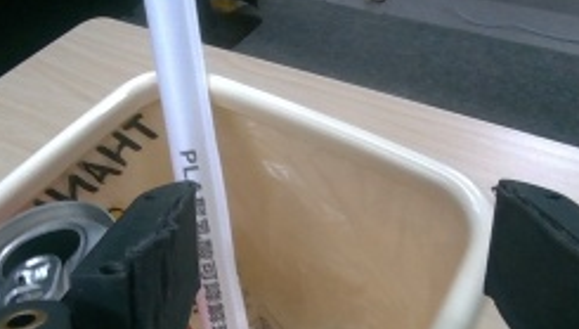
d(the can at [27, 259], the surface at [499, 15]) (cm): 158
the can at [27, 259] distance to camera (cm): 15
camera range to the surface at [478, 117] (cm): 124
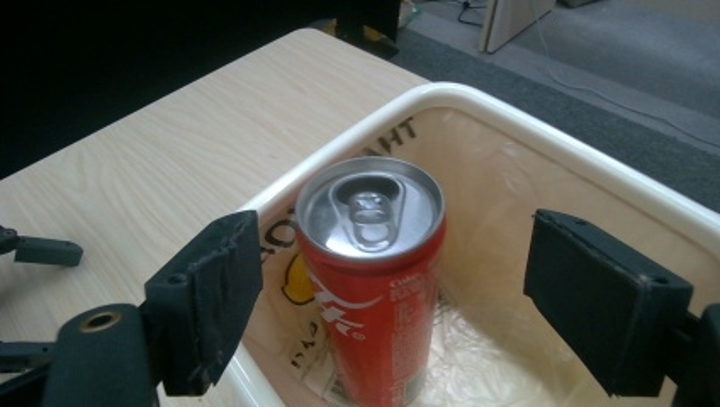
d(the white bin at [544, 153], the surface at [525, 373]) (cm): 15
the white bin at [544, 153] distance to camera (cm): 16
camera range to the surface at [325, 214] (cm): 14
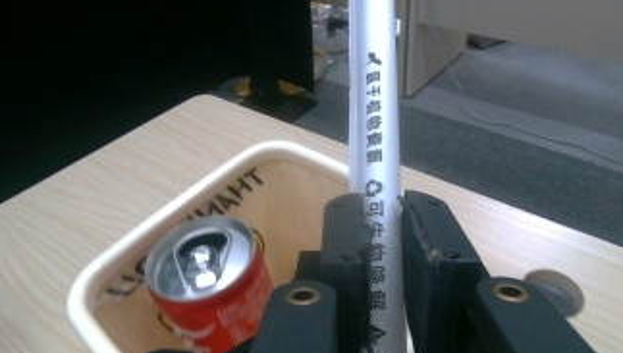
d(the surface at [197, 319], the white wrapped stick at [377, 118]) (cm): 13
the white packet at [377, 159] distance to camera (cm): 11
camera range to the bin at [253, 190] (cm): 28
